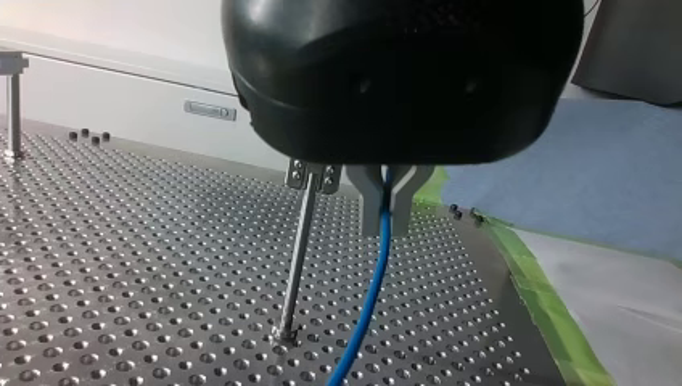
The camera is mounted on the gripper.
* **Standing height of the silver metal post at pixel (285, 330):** 111 mm
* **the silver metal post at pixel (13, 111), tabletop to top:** 83 mm
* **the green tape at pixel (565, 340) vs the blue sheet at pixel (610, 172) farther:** The blue sheet
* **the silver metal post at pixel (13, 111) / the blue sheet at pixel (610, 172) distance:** 956 mm
